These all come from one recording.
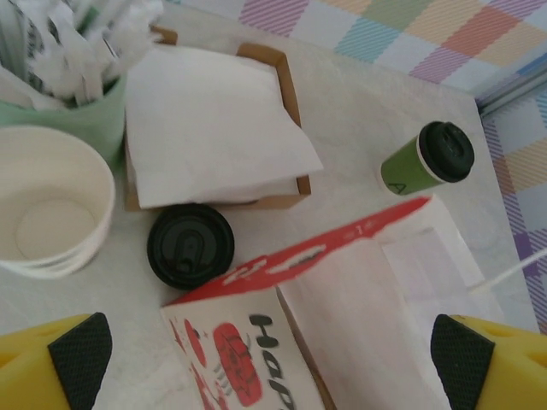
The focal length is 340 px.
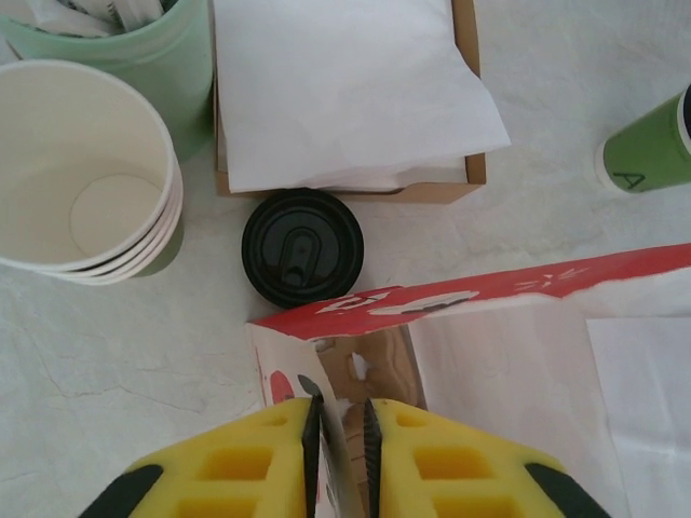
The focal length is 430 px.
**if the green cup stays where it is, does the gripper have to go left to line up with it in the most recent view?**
nope

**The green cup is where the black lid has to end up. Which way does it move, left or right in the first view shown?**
right

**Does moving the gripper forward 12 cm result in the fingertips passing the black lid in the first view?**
nope

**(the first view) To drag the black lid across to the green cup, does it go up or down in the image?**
up

